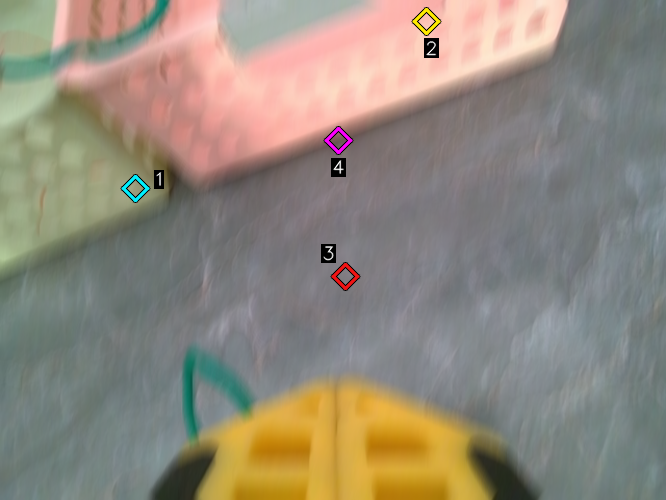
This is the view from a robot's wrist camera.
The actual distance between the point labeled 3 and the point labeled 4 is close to 7.4 centimetres.
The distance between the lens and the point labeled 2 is 15.6 centimetres.
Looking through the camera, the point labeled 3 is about 17.6 centimetres away.
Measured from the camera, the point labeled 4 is 20.8 centimetres away.
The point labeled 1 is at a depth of 20.2 centimetres.
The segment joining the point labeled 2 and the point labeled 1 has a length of 15.4 centimetres.
